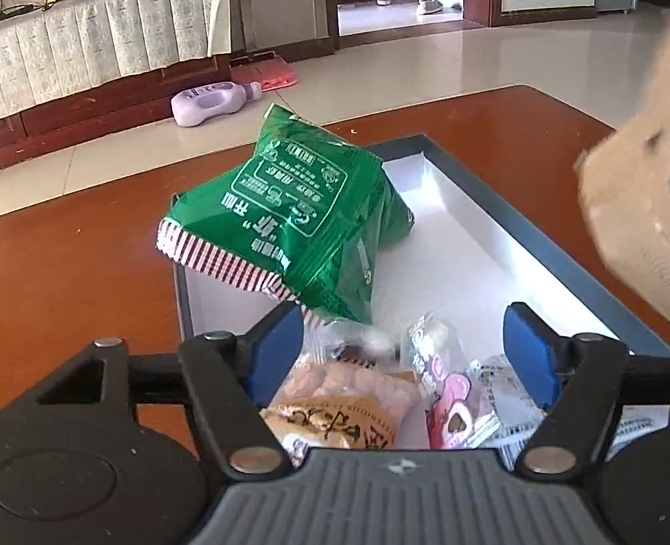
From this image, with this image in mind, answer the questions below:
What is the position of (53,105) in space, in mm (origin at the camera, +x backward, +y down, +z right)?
(-1507, -550, -1048)

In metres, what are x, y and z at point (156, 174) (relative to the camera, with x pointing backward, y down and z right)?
(-0.383, -0.076, -0.149)

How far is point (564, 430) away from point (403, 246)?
0.215 meters

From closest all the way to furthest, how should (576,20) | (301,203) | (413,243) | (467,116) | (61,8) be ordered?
1. (301,203)
2. (413,243)
3. (467,116)
4. (61,8)
5. (576,20)

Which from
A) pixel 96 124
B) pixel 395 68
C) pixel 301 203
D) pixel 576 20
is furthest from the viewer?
pixel 576 20

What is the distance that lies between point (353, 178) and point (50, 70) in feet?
5.592

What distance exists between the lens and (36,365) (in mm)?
233

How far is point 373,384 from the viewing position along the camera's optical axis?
17.7cm

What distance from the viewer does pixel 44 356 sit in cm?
23.9

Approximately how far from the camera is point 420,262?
0.265m

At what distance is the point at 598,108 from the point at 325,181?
1.592m

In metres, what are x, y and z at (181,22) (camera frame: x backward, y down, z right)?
(-1.476, -0.826, -0.557)

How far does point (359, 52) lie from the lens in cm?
212.1

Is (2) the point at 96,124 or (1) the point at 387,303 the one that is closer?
(1) the point at 387,303

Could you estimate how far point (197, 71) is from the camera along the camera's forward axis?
163.1cm

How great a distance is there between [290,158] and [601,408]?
0.523 feet

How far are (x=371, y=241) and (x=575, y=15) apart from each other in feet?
9.895

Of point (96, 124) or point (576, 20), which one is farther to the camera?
point (576, 20)

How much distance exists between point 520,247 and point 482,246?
3.2cm

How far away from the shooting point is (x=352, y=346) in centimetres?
19.9

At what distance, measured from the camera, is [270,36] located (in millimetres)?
1976

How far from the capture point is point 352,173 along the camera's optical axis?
21.2cm

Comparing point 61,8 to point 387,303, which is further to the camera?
point 61,8
